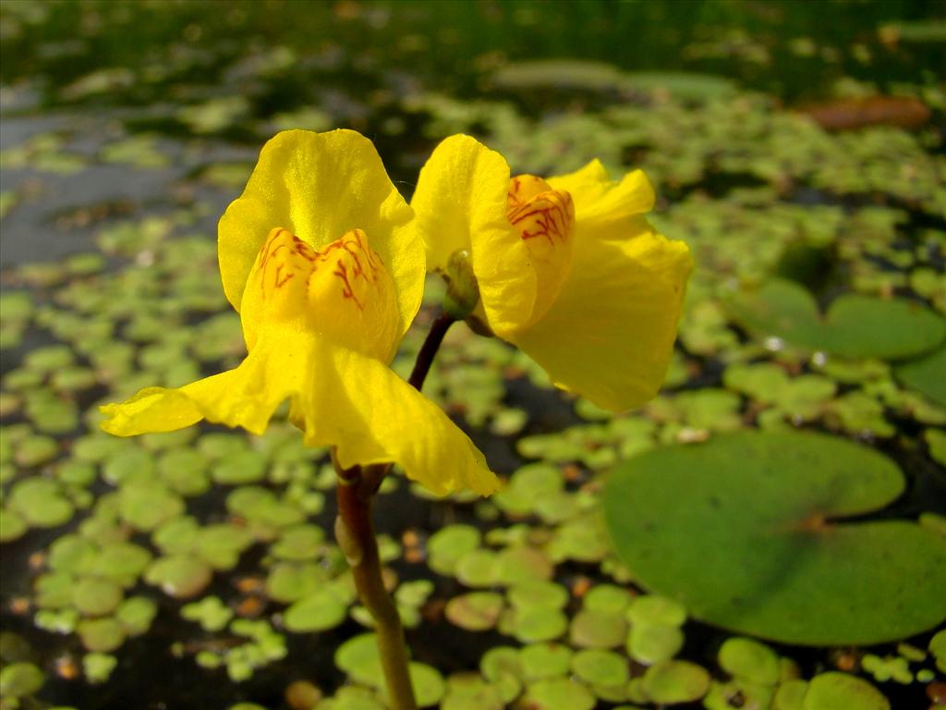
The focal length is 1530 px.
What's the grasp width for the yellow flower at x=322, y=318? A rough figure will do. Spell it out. sixteen millimetres
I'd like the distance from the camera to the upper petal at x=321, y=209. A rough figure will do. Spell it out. seventy-five millimetres
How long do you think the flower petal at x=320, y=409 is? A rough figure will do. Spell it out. seventeen millimetres
